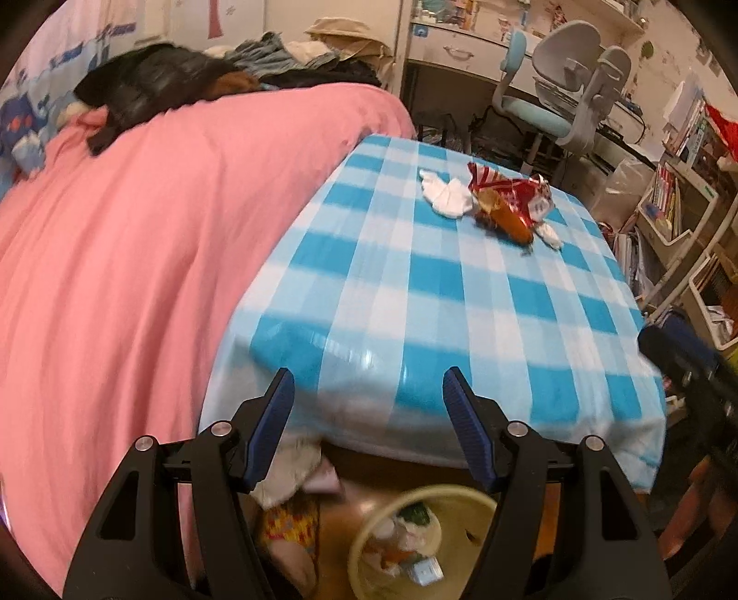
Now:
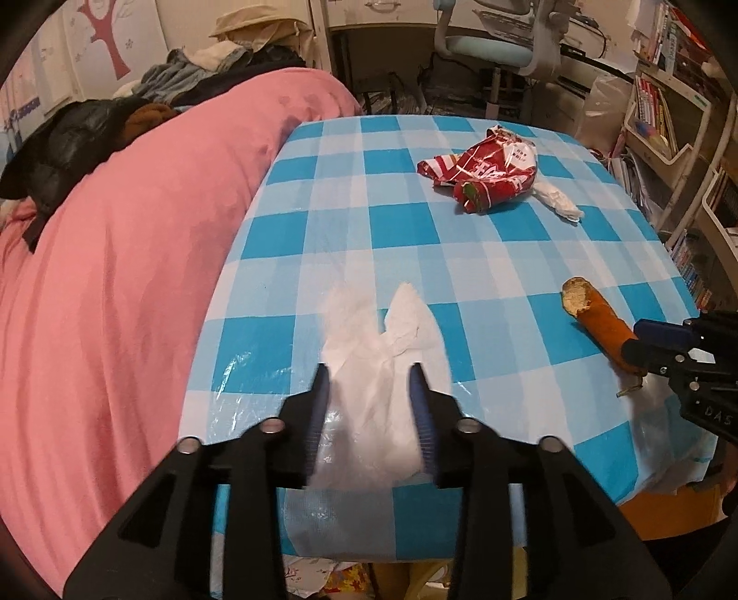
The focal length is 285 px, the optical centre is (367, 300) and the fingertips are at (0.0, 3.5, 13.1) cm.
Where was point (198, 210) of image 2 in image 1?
[295, 162]
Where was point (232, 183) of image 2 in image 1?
[320, 155]
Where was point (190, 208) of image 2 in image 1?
[289, 159]
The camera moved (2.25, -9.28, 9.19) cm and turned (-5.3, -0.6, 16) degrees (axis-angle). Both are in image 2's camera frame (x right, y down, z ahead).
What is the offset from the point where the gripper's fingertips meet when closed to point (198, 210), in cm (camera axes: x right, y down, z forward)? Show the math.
Match in image 1: (295, 162)
Lens distortion: too large to triangulate
Depth by eye ≈ 23.7 cm
Right of the camera ≈ -16.8 cm
Down from the camera ≈ -9.0 cm
From the fingertips = (right, down, depth) - fingertips = (-16.8, -9.0, 23.7) - (0.0, 3.5, 13.1) = (-16.8, -12.5, 10.6) cm
Between the fingers? no
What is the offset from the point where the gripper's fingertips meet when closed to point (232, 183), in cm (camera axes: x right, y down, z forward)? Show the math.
Match in image 1: (320, 155)
Lens distortion: too large to triangulate
Depth by eye ≈ 27.0 cm
Right of the camera ≈ -14.9 cm
Down from the camera ≈ -12.8 cm
From the fingertips = (right, down, depth) - fingertips = (-14.9, -12.8, 27.0) - (0.0, 3.5, 13.1) = (-14.9, -16.3, 13.9) cm
Between the fingers? no
